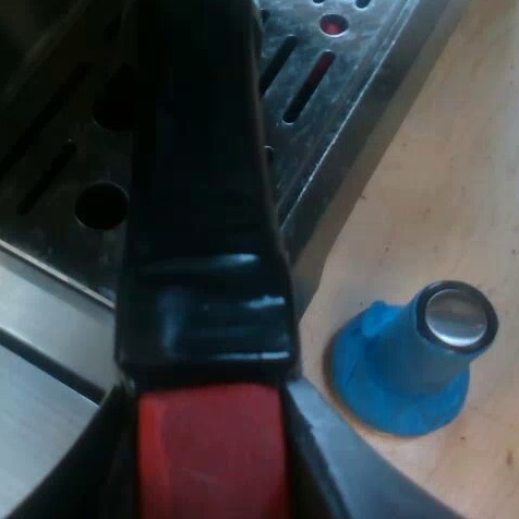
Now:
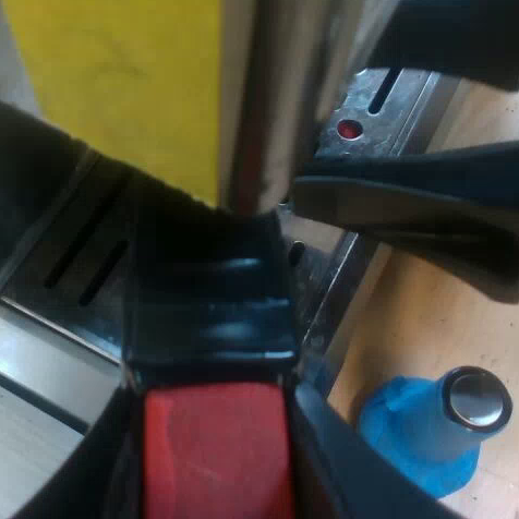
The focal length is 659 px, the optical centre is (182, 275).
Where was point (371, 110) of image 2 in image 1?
[358, 4]
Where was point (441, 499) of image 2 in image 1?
[422, 439]
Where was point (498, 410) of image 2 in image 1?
[483, 327]
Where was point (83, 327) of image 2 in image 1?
[21, 237]
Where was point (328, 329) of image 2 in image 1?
[296, 243]
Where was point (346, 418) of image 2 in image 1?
[321, 349]
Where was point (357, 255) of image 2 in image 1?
[332, 163]
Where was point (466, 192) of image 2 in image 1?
out of view
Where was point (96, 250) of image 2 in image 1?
[40, 154]
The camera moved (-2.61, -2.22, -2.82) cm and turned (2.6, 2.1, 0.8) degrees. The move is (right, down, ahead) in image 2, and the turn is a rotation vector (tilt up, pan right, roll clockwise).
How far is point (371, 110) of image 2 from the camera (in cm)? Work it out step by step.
Match in image 1: (358, 4)
Lens distortion: small
With the camera's turn undone = (358, 4) rotated by (-2.6, -2.1, -0.8) degrees = (326, 38)
Shift in y = 38 - 110 = -72 px
Pixels from centre = 38 - 275 = -237 px
Depth = (focal length × move down - pixels from centre × move ahead) / shift = (659 × (-2.22) - (-237) × (-2.82)) / (-72) = (-1462.98 - 668.34) / (-72) = -2131.32 / (-72) = 29.6 cm
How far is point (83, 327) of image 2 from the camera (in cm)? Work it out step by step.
Match in image 1: (21, 237)
Lens distortion: small
With the camera's turn undone = (21, 237) rotated by (-2.6, -2.1, -0.8) degrees = (-5, 269)
Shift in x = -5 - 83 = -88 px
Pixels from centre = -5 - 182 = -187 px
Depth = (focal length × move right - pixels from centre × move ahead) / shift = (659 × (-2.61) - (-187) × (-2.82)) / (-88) = (-1719.99 - 527.34) / (-88) = -2247.33 / (-88) = 25.5 cm
